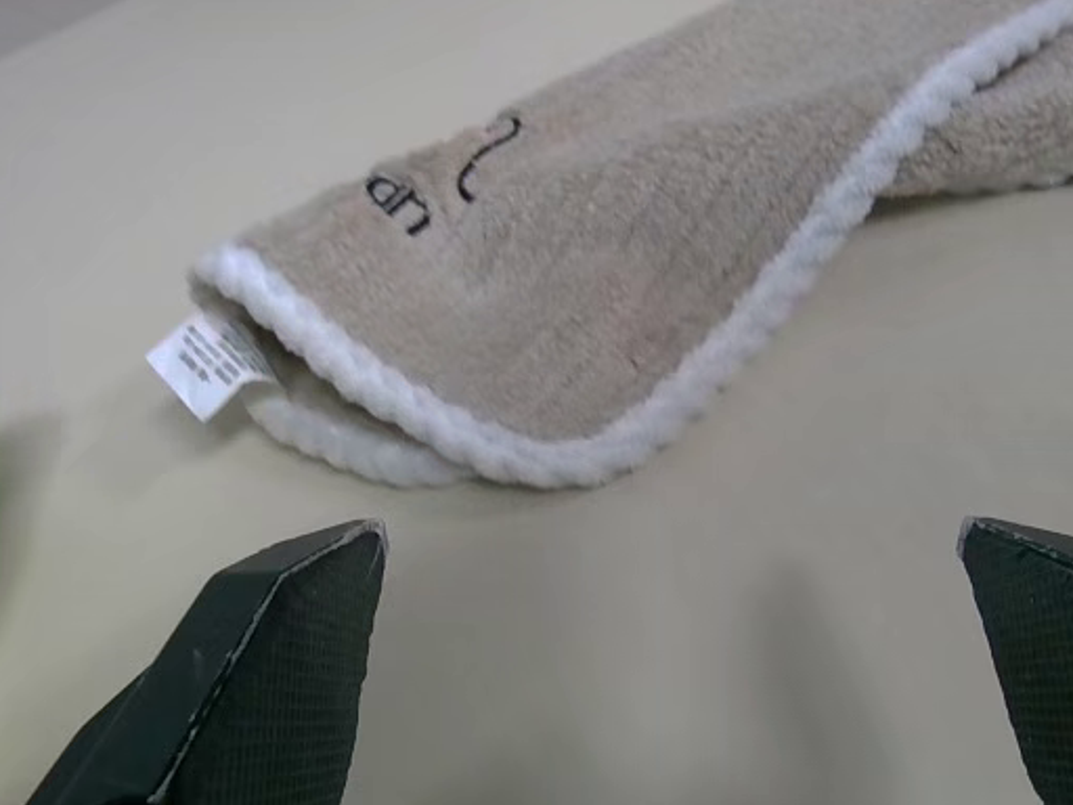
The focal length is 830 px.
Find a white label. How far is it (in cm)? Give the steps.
Pixel: (210, 359)
Opposite edges: (177, 396), (252, 335)
Size in the image = sqrt((252 - 177)^2 + (396 - 335)^2) = 97 px
Real size: about 2.2 cm
Distance = focal length * real size / size in the image = 830 * 2.2 / 97 = 18.8 cm
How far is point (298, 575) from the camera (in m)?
0.077
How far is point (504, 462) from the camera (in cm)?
17.1
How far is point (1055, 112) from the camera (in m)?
0.197
